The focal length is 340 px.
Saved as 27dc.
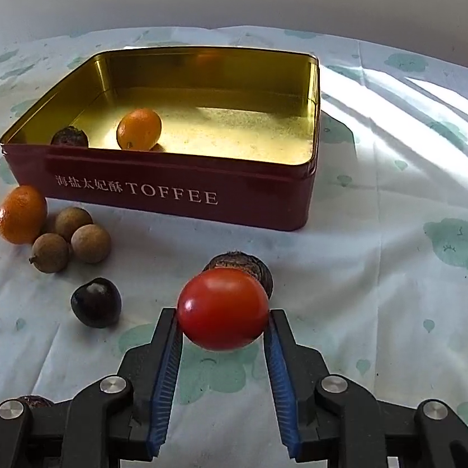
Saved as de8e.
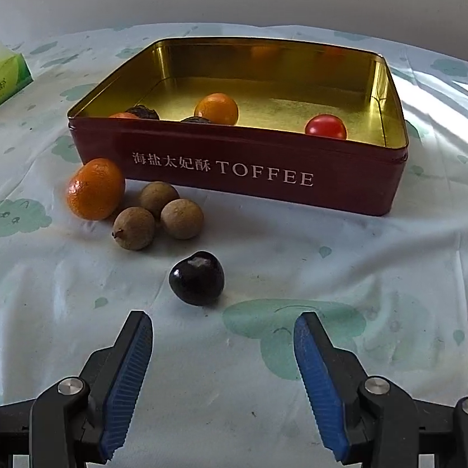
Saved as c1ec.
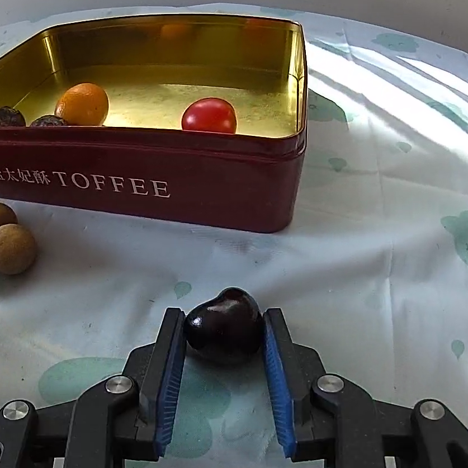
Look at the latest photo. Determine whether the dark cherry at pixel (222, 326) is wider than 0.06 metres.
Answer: no
